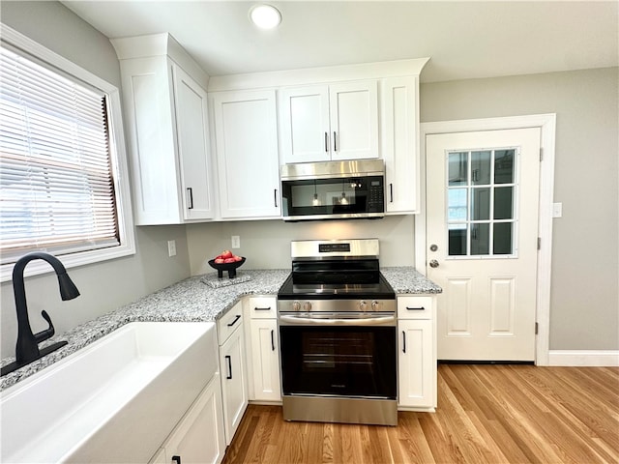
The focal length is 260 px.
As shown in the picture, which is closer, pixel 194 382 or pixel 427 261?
pixel 194 382

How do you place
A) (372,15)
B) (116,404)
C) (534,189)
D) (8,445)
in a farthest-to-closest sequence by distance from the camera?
(534,189)
(372,15)
(116,404)
(8,445)

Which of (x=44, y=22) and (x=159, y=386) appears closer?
(x=159, y=386)

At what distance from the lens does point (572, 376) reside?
2039mm

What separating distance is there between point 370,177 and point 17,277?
5.93 ft

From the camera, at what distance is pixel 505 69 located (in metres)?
1.95

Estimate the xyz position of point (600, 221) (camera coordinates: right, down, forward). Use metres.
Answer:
(2.33, -0.08, 2.06)

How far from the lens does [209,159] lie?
196 cm

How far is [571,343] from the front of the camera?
7.07ft

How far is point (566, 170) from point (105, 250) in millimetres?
3289

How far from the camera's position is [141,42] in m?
1.49

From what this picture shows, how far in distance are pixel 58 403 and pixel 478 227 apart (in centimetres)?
274

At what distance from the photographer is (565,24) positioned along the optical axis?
1479 mm

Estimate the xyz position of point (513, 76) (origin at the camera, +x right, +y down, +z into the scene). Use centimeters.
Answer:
(163, -124, 205)

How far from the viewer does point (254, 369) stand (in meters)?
1.76

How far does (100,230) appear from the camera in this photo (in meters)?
1.42

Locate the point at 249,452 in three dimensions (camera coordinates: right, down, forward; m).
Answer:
(-0.35, 1.30, 1.51)

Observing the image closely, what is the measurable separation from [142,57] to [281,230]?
1.48 metres

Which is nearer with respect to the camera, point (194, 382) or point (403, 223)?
point (194, 382)

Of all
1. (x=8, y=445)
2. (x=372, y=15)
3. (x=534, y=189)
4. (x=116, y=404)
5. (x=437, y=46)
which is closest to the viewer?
(x=8, y=445)

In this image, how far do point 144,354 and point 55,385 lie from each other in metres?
0.39

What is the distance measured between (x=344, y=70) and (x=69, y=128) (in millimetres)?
1675

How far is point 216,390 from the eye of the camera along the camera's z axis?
1.32 m
